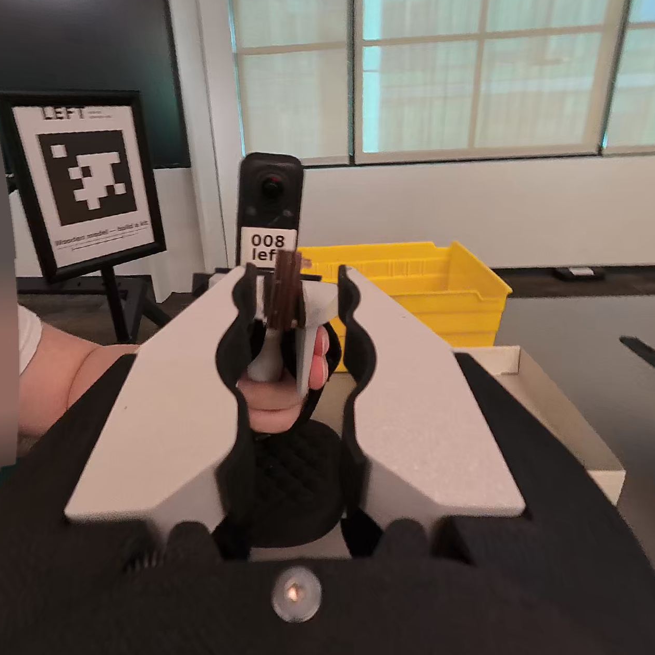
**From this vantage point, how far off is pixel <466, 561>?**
~6.1 cm

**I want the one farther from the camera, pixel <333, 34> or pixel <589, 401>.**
pixel <333, 34>

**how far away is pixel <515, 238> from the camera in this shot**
~288.4 cm

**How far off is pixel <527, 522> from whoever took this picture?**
~6.6 cm

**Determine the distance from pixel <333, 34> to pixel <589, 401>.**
~274.3 cm

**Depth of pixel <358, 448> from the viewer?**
~7.4 cm

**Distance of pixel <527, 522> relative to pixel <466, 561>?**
~1.2 cm

